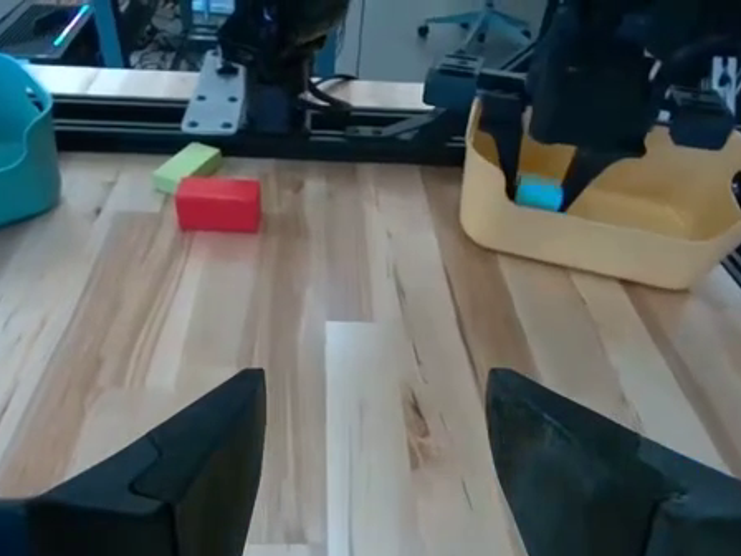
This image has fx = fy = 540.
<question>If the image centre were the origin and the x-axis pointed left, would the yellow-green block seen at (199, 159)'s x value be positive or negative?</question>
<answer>Positive.</answer>
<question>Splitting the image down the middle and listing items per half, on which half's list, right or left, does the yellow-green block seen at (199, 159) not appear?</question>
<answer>Right.</answer>
